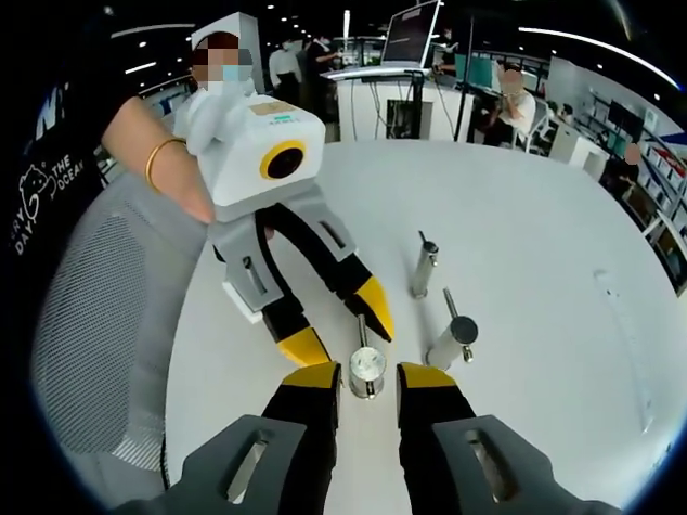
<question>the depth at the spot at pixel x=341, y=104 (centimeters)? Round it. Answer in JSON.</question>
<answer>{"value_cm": 163}</answer>
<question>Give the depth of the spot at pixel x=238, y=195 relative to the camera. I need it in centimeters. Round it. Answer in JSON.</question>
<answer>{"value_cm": 12}</answer>
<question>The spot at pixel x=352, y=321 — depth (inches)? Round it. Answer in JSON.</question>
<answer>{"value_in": 8}</answer>
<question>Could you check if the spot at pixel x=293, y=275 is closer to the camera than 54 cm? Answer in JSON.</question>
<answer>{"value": true}</answer>
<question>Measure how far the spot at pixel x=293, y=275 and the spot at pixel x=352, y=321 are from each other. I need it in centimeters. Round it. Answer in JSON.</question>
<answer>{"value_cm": 8}</answer>
